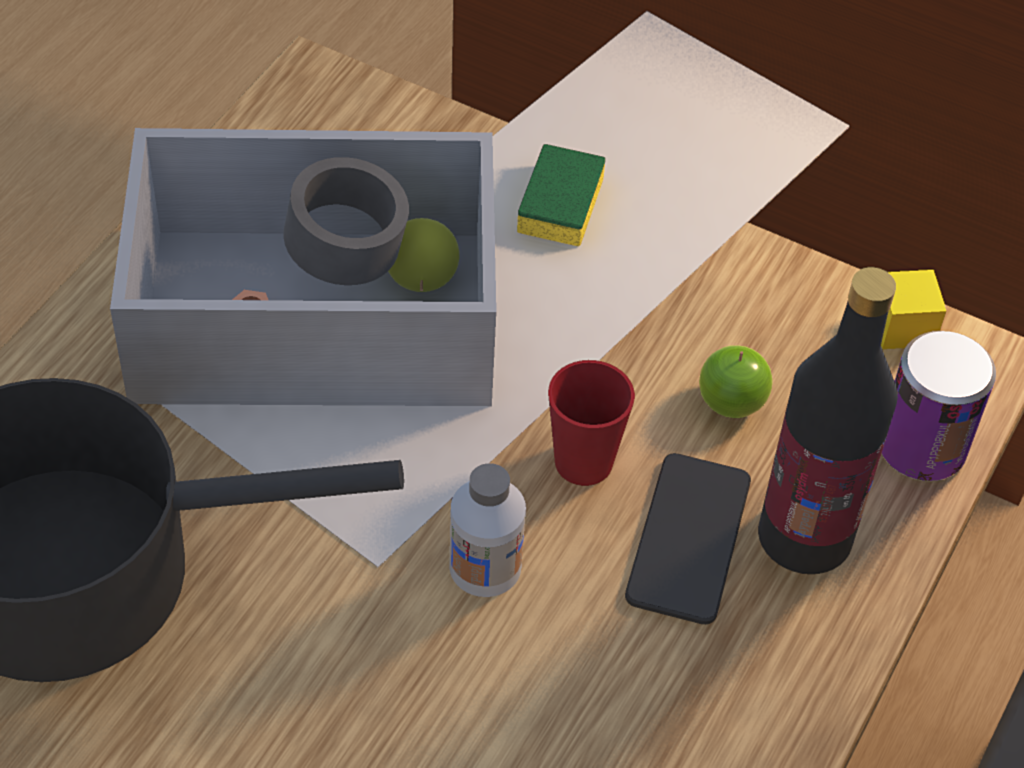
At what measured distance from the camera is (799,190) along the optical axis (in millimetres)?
2187

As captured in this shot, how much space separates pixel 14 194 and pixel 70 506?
1170mm

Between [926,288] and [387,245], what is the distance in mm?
460

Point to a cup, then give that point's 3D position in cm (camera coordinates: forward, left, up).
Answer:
(588, 404), at (158.8, -6.2, -1.7)

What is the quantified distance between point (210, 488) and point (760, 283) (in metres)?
0.56

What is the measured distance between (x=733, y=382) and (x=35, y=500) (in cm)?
56.6

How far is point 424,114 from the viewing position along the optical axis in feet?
6.08

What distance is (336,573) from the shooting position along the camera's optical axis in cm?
153.1

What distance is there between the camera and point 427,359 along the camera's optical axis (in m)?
1.59

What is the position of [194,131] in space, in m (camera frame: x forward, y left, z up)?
(1.655, 0.266, 0.212)

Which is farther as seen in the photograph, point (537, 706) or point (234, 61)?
point (234, 61)

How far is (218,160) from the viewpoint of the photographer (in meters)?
1.67

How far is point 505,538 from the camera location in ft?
4.81

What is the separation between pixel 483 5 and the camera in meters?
2.23

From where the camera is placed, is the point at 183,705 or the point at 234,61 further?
the point at 234,61

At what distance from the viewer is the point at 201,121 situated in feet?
8.94

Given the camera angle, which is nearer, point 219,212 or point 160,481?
point 160,481

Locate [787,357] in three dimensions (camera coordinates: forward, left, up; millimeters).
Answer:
(1684, -235, 23)
